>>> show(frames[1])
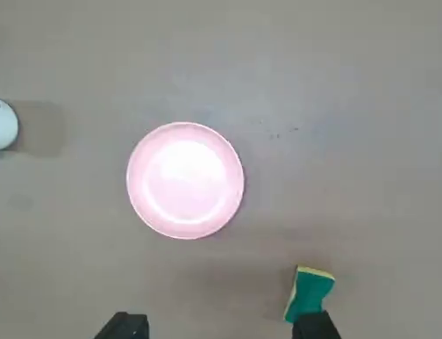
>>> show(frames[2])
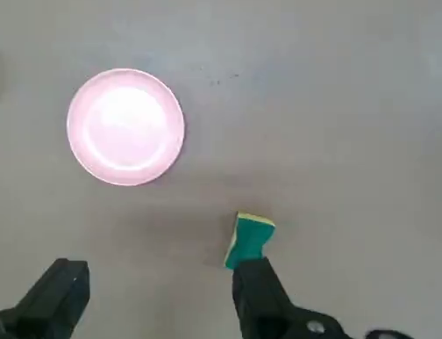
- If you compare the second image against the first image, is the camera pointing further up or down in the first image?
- up
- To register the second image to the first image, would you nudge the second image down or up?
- down
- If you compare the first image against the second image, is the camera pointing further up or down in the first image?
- up
